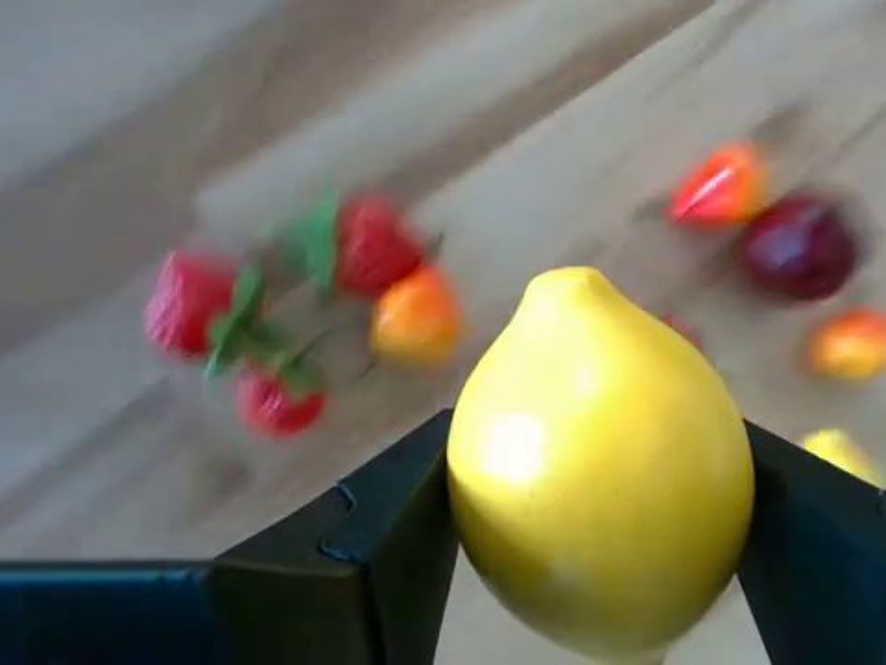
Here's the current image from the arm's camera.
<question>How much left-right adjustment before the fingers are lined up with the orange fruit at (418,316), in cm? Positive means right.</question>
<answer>-4.5</answer>
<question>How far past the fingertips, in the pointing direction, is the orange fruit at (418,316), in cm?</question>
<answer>8.4</answer>
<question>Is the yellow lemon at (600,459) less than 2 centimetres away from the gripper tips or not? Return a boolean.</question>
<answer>False</answer>
